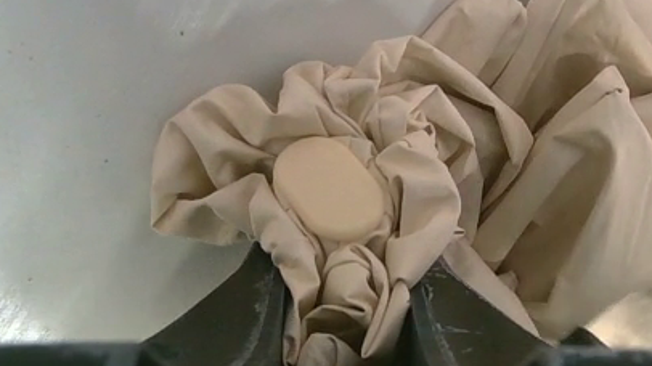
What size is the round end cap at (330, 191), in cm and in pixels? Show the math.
Physical span ≈ 2.3 cm
Edge pixels: (287, 148), (371, 232)
Apparent span = sqrt((371 - 287)^2 + (232 - 148)^2) = 119 px
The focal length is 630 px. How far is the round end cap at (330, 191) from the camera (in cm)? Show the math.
Distance = focal length * physical span / apparent span = 630 * 2.3 / 119 = 12.2 cm
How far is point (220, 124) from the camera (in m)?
0.123
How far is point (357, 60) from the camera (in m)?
0.149
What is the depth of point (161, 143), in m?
0.120
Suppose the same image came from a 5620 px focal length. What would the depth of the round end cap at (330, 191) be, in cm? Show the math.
Distance = focal length * physical span / apparent span = 5620 * 2.3 / 119 = 108.6 cm
